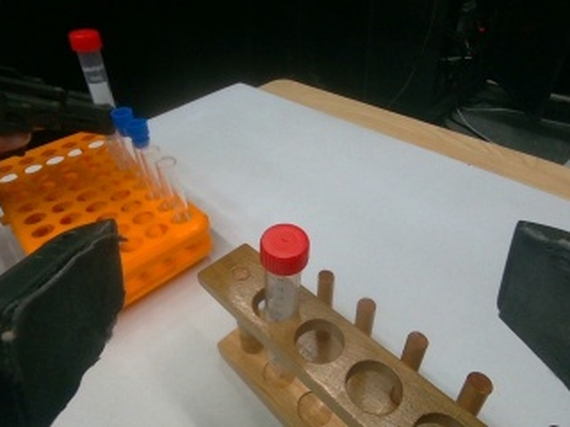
**Question:** To put the red cap at [285, 242] where the orange rack at [61, 189] is, should it go right or left in the photo?
**Answer:** Left.

**Question:** Would getting the orange rack at [61, 189] to the red cap at [285, 242] involve moving it closer to the camera or farther from the camera?
**Answer:** Closer.

**Question:** Is the red cap at [285, 242] too wide for a 2 inches grip?
**Answer:** Nope.

